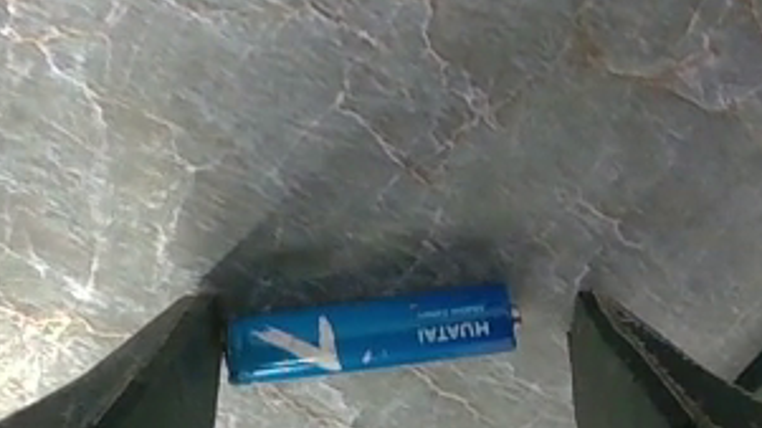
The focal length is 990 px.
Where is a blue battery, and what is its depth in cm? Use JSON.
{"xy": [365, 333], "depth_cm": 14.4}
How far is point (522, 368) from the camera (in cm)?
15.7
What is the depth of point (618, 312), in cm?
13.2
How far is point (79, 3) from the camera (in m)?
0.129
